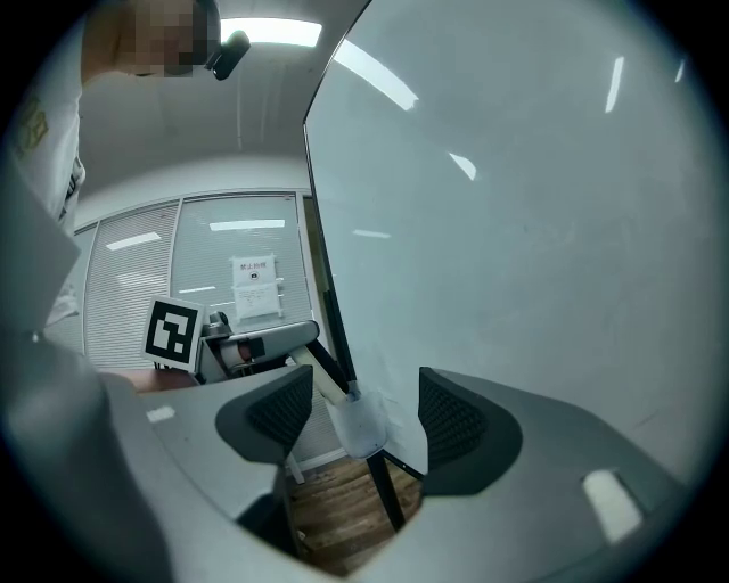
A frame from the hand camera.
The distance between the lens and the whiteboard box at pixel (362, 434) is 193 millimeters.
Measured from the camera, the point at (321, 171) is 313 millimeters away.
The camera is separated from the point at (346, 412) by 195 millimeters.
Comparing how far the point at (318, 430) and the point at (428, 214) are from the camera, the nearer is the point at (428, 214).
